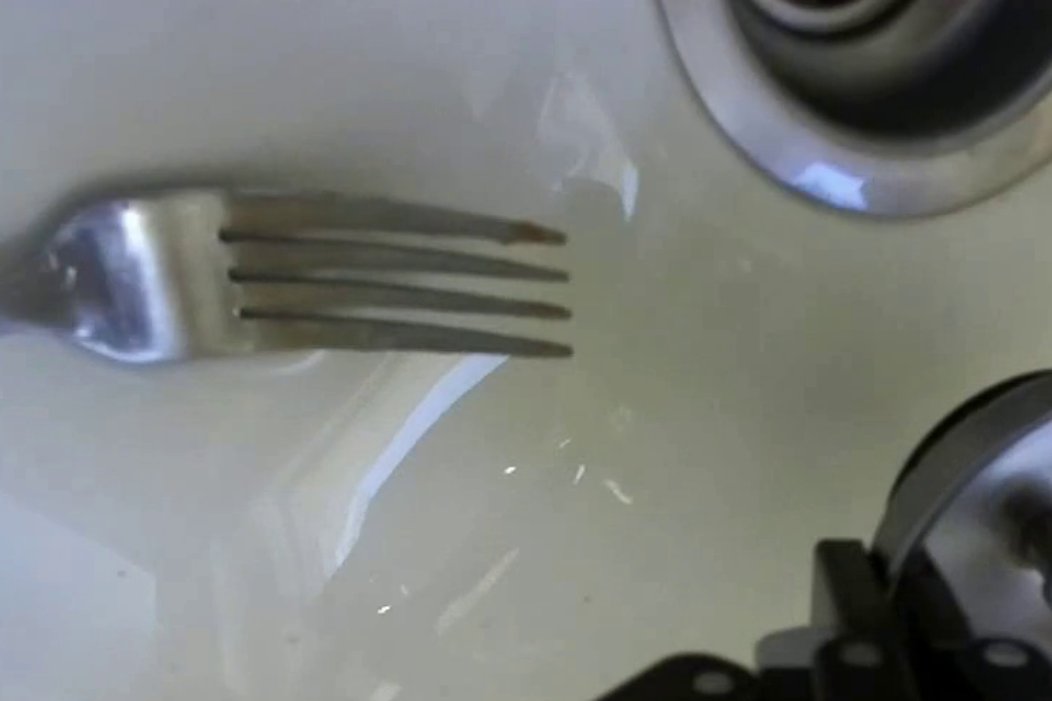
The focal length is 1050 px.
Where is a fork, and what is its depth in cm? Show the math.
Location: (174, 274)
Opposite edges: (157, 191), (161, 363)
Apparent size = √((161 - 157)² + (363 - 191)²) = 172 px
Real size ≈ 2.6 cm
Depth = focal length × real size / apparent size = 1050 × 2.6 / 172 = 15.9 cm
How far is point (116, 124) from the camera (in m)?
0.150
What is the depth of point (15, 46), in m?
0.141
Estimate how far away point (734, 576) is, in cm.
23.2
